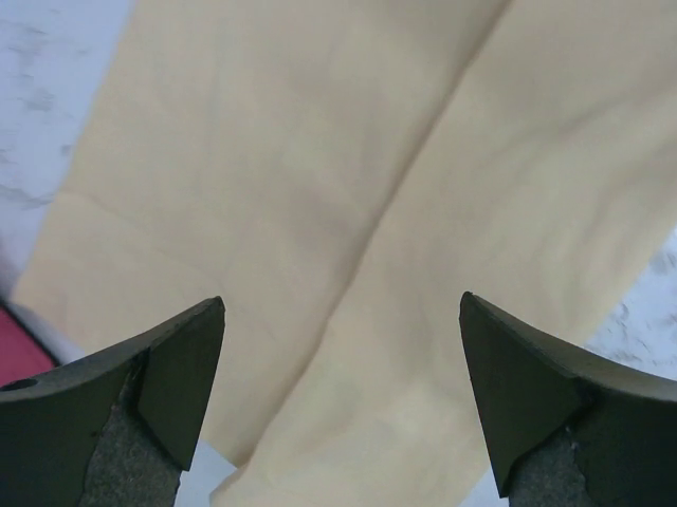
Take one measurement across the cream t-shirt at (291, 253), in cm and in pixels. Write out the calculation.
Physical size ≈ 44.7 cm
Edge pixels: (34, 253), (652, 253)
Size in pixels = 652 − 34 = 618 px
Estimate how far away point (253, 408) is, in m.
0.308
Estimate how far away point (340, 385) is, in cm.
28.4
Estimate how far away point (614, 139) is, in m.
0.227
